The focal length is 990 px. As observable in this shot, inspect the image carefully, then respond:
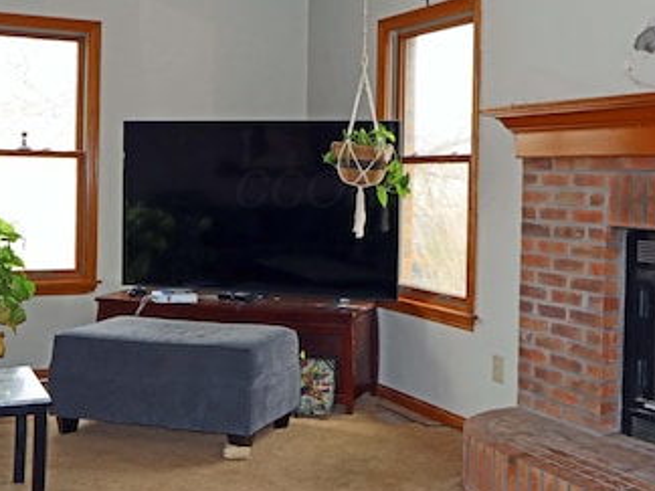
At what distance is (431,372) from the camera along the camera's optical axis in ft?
14.6

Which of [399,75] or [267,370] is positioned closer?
[267,370]

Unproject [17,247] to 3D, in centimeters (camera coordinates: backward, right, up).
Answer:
(-507, -155, -1)

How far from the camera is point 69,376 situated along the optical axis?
399 centimetres

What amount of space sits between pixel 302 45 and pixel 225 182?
122cm

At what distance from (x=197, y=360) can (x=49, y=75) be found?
200cm

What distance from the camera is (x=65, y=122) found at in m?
5.10

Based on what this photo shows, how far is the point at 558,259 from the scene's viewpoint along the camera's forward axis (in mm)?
3472

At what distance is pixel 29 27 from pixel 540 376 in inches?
120

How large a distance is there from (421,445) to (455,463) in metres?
0.27

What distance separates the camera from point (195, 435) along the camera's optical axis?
13.7 feet

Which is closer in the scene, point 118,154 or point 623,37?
point 623,37

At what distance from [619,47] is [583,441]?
4.30 feet

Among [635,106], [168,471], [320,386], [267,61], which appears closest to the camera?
[635,106]

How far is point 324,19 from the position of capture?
5.33m

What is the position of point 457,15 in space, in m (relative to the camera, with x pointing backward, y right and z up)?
(-4.24, 0.56, 1.00)

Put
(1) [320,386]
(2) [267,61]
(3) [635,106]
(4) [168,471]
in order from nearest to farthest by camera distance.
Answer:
(3) [635,106]
(4) [168,471]
(1) [320,386]
(2) [267,61]

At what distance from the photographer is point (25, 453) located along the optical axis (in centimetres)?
355

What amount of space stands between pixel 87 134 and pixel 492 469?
9.42ft

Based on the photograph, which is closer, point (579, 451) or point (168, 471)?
point (579, 451)

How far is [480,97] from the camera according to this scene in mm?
4056

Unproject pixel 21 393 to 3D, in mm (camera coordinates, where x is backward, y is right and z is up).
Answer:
(-3180, -955, -458)

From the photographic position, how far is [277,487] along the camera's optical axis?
3492mm
